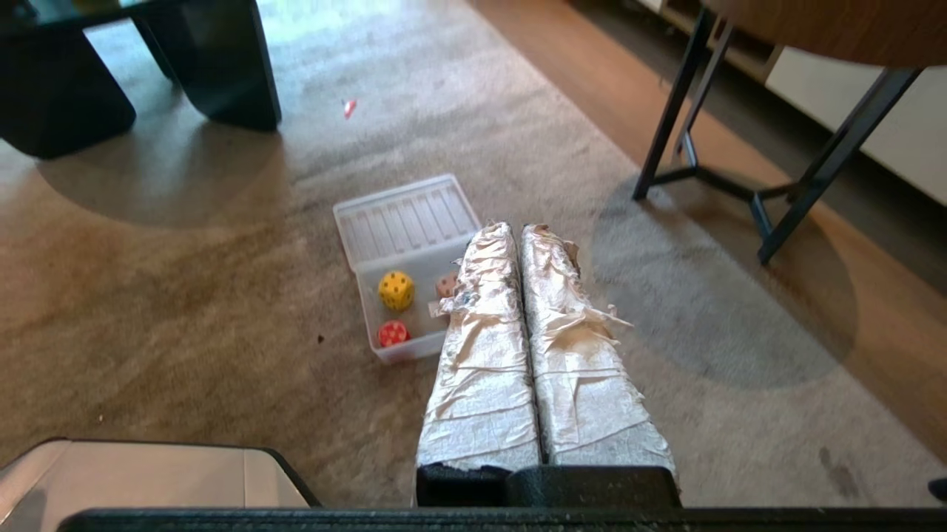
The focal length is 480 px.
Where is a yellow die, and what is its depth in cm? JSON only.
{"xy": [396, 285], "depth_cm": 84.0}
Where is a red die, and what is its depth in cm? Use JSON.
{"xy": [393, 333], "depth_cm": 78.5}
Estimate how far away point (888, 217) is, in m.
1.026
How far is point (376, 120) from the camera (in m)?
1.195
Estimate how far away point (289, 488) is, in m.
0.467
